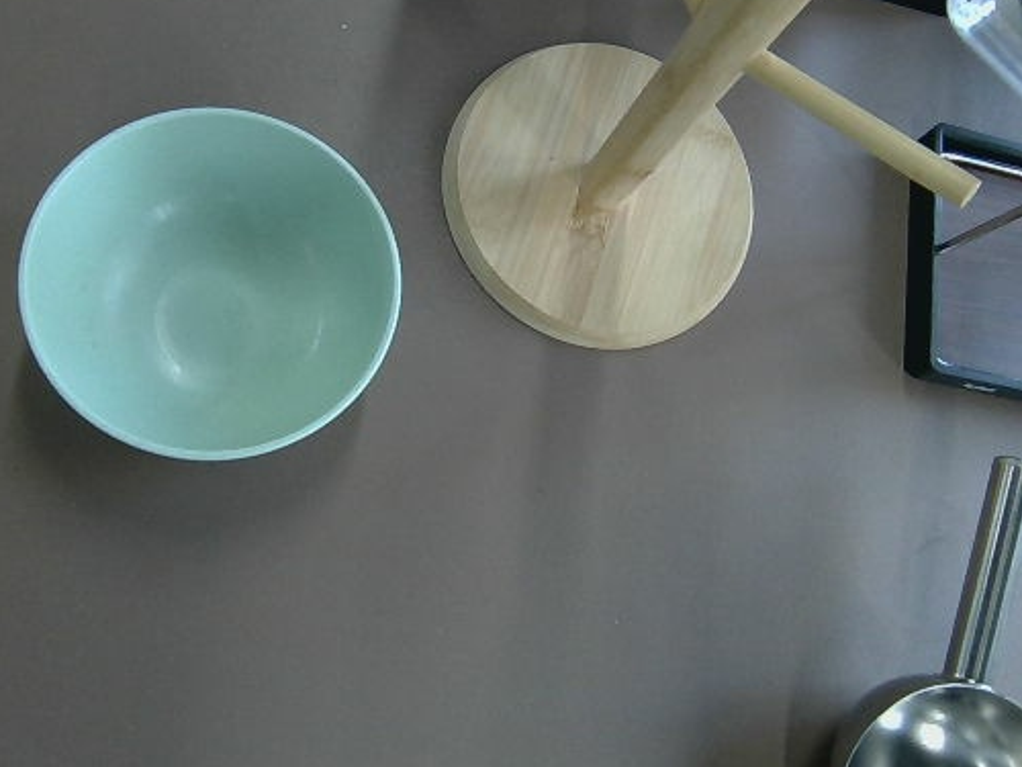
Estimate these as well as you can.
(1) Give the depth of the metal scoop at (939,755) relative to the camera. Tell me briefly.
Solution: From the lens, the metal scoop at (939,755) is about 38.7 centimeters away.
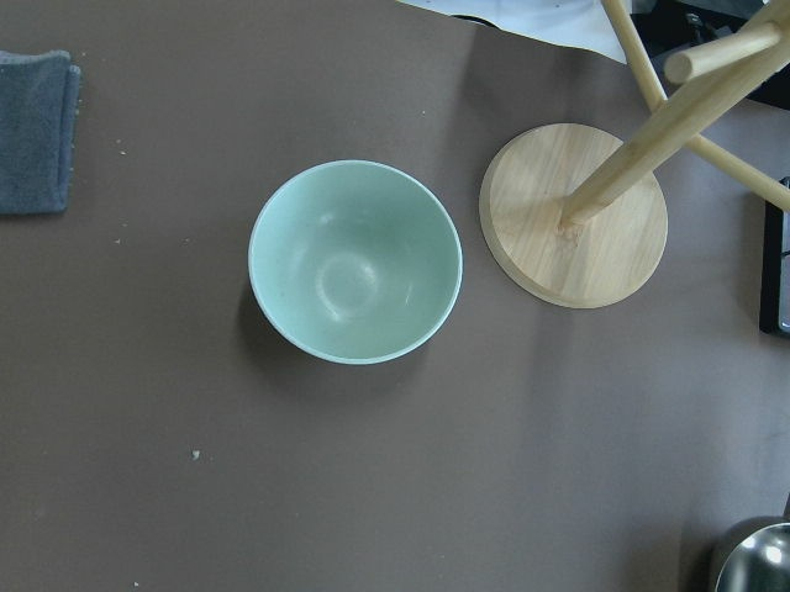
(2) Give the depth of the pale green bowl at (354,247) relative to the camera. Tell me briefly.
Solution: From the lens, the pale green bowl at (354,247) is about 40.5 centimeters away.
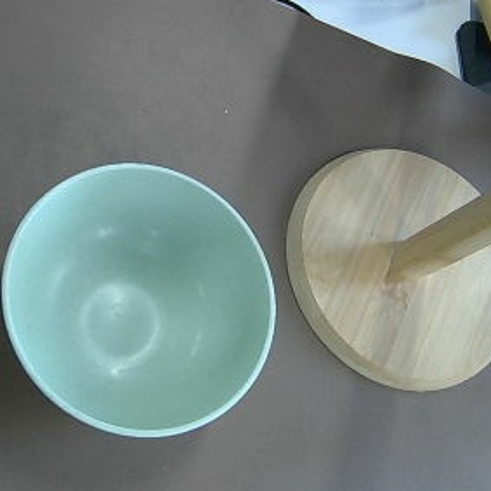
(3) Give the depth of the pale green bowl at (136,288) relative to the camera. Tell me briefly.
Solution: From the lens, the pale green bowl at (136,288) is about 42.9 centimeters away.
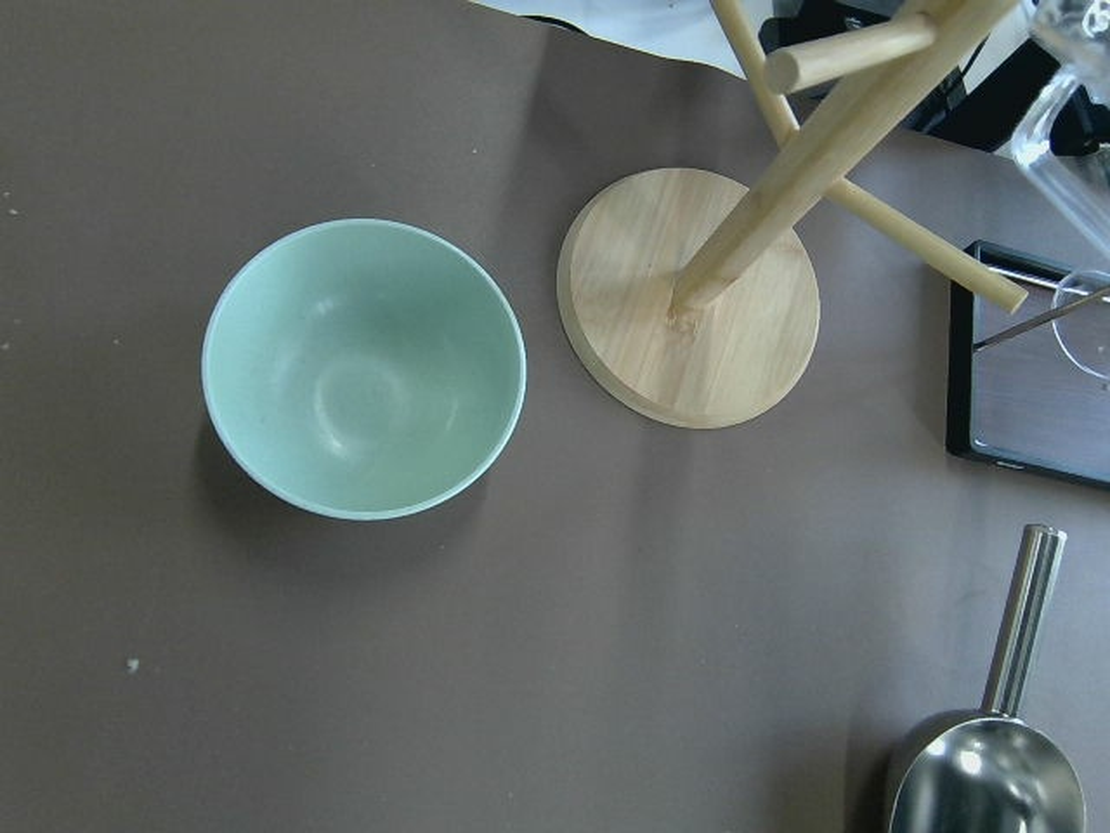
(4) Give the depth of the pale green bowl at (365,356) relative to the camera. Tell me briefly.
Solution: From the lens, the pale green bowl at (365,356) is about 38.7 centimeters away.
